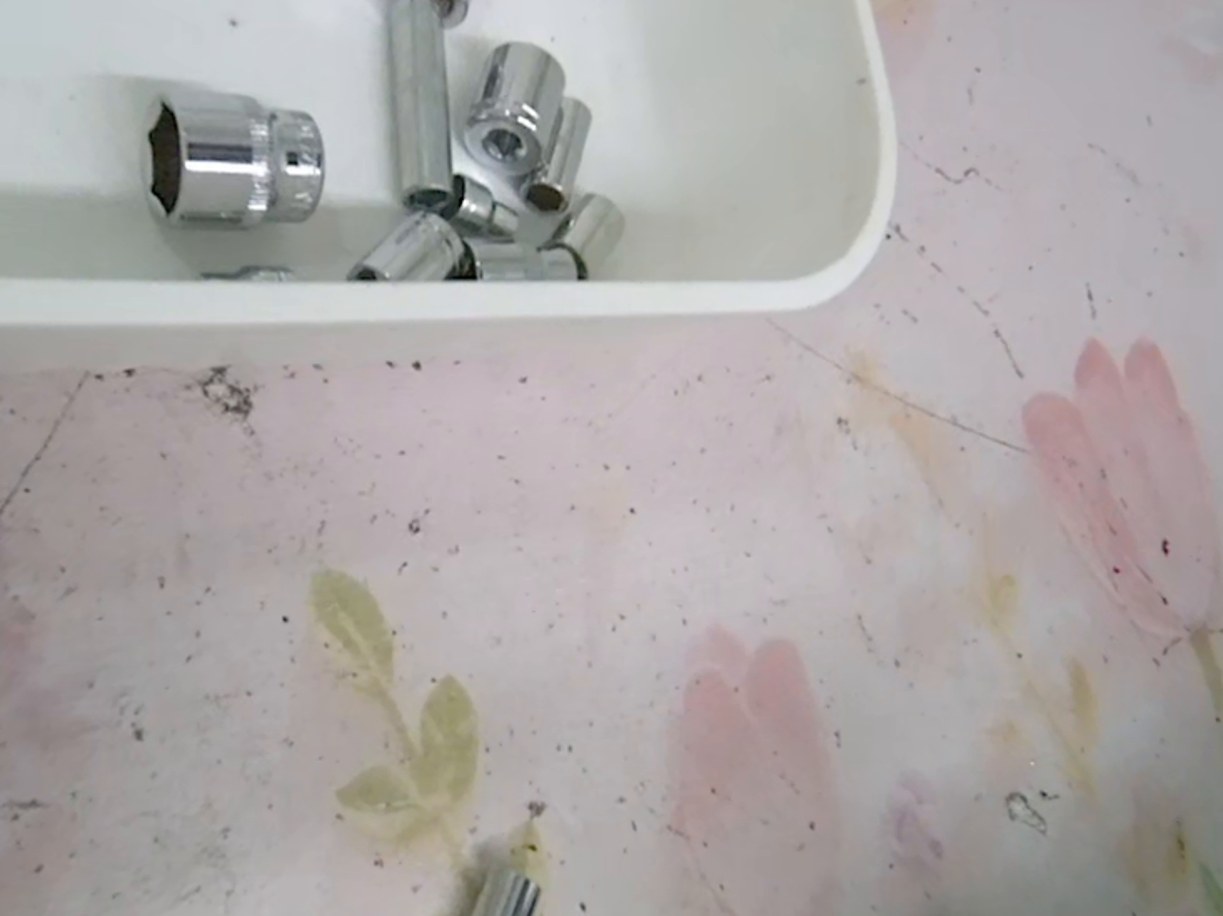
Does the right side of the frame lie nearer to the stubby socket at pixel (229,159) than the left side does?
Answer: no
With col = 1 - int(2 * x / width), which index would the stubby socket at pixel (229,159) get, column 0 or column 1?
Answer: column 1
